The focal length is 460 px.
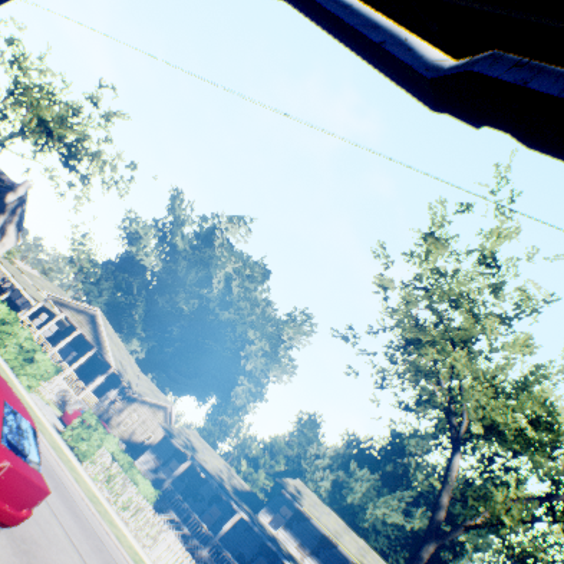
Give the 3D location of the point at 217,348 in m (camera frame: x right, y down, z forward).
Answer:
(-10.08, 10.32, 68.89)

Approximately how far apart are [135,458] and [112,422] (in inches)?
179

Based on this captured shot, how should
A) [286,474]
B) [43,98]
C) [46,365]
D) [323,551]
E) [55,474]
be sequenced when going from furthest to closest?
[286,474]
[43,98]
[323,551]
[46,365]
[55,474]

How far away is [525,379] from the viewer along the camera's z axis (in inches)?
759

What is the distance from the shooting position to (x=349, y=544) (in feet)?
104

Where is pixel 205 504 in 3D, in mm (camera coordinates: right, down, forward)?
(-5865, 17171, 33315)

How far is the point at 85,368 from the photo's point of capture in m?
38.2

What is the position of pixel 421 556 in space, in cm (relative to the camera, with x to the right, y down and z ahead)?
(527, 1058, 1750)

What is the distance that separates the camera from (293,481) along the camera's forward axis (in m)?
36.9

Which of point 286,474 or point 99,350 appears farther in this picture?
point 286,474

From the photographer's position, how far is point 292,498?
3351cm

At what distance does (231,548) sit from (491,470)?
18509 millimetres

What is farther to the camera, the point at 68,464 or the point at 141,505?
the point at 141,505

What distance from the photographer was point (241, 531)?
32.1m

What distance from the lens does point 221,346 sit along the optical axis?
219 feet

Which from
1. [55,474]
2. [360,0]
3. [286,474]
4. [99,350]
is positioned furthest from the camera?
[286,474]

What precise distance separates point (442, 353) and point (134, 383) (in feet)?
80.3

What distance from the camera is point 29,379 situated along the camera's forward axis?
69.3 ft

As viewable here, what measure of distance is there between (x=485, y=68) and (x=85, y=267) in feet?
266

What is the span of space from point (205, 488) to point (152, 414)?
940 cm

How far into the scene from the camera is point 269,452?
169 feet

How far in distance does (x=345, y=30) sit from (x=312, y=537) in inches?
1401

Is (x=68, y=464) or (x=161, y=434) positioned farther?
(x=161, y=434)
